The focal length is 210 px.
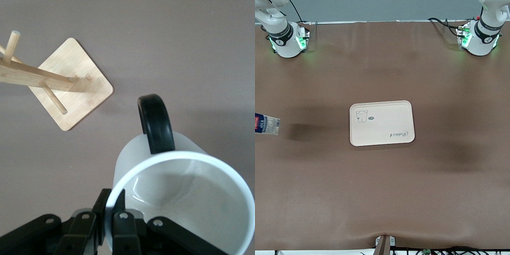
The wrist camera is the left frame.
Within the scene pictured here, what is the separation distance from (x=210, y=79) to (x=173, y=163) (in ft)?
1.02

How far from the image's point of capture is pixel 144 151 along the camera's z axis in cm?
14.4

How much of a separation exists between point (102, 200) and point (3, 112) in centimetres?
49.6

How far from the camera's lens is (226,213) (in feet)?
0.51

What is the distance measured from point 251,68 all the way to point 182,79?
0.14m

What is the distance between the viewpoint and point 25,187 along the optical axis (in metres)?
0.54

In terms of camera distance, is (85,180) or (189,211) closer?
(189,211)

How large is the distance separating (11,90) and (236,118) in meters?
0.54

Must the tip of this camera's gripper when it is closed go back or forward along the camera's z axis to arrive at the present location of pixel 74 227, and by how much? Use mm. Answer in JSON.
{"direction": "back", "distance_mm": 61}

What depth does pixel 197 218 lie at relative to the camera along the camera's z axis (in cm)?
18.2

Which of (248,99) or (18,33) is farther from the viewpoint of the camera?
(248,99)

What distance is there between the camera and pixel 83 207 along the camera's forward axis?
1.707 feet

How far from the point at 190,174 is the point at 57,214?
1.479 ft

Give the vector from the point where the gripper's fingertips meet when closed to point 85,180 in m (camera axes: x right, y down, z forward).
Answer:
(-0.092, 0.068, 0.347)

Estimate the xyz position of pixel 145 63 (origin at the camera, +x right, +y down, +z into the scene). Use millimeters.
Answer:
(41, -143, 461)

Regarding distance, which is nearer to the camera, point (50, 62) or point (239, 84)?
point (239, 84)

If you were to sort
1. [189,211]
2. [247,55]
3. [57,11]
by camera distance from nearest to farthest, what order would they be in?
[189,211] → [247,55] → [57,11]

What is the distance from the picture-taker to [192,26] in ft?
1.44

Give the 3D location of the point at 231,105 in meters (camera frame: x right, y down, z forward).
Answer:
(0.223, -0.046, 0.445)

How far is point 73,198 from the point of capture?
0.52 m

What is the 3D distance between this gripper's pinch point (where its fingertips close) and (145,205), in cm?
5.7

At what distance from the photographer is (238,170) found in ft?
1.50

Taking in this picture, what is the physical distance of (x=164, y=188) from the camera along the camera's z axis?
0.21 metres

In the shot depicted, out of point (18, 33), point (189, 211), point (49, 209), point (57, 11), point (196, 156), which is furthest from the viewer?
point (49, 209)

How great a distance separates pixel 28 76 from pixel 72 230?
0.28m

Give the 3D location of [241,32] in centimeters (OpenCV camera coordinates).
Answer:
(23.6, -19.7, 42.7)

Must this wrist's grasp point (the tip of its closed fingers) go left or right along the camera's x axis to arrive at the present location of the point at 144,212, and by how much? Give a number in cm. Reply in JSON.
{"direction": "right", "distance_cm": 3.0}
